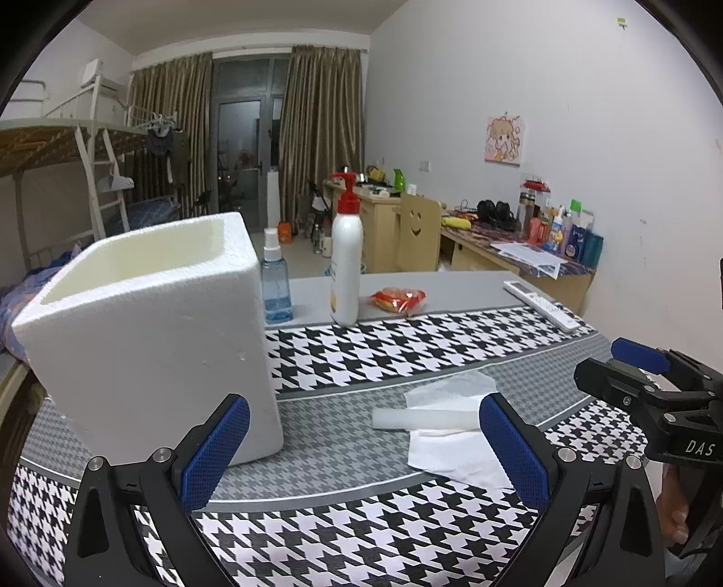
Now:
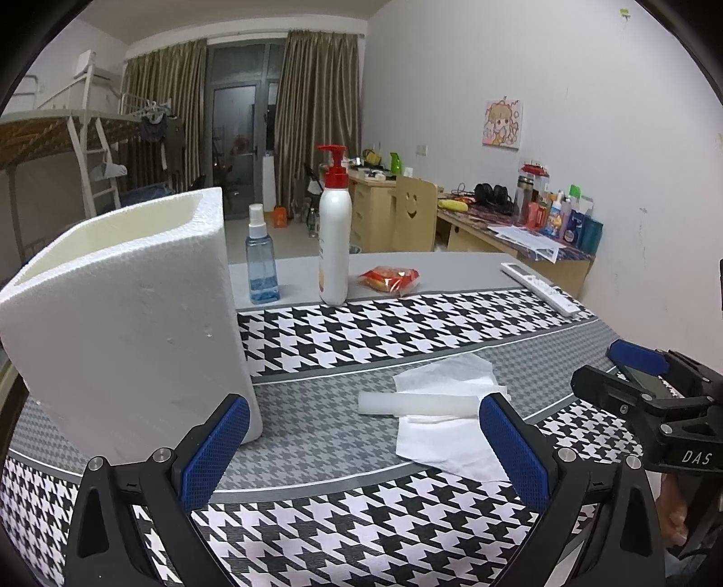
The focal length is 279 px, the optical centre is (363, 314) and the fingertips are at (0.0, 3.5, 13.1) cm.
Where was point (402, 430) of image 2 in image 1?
[413, 443]
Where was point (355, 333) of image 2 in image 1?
[366, 352]
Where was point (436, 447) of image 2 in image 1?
[444, 457]
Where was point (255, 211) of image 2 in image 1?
[270, 234]
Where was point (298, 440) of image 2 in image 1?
[317, 453]
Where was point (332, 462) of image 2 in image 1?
[349, 473]
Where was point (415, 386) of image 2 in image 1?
[424, 402]
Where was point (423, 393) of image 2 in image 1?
[432, 409]
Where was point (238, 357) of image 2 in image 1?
[267, 379]
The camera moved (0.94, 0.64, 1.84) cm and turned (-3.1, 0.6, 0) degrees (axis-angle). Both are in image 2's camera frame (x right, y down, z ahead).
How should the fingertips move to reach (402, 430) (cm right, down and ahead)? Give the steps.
Same point in image 1: (413, 443)
Lens distortion: small
With the camera's turn undone = (413, 443) rotated by (3.1, -0.6, 0) degrees = (409, 425)
Shift in x = 409 - 402 = 7 px, too small to triangulate
Estimated depth ≈ 20.1 cm
Right of the camera ≈ 3.1 cm
Down from the camera ≈ 9.0 cm
Offset = (right, down, depth) - fingertips = (3.1, 9.0, 20.1) - (0.0, 3.5, 13.1) = (3.1, 5.5, 7.0) cm
Between the fingers? no
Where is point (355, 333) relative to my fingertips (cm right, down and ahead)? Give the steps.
Same point in image 1: (366, 352)
Lens distortion: small
With the camera's turn undone = (366, 352) rotated by (3.1, -0.6, 0) degrees = (363, 337)
Shift in x = 363 - 355 = 8 px, too small to triangulate
Estimated depth ≈ 31.5 cm
Right of the camera = (x - centre x) × depth / focal length = (355 - 363) × 31.5 / 279 = -0.9 cm
Down from the camera = (y - centre y) × depth / focal length = (333 - 314) × 31.5 / 279 = 2.1 cm
Offset = (right, down, depth) - fingertips = (-0.9, 2.1, 31.5) - (0.0, 3.5, 13.1) = (-0.9, -1.4, 18.4) cm
Between the fingers? no
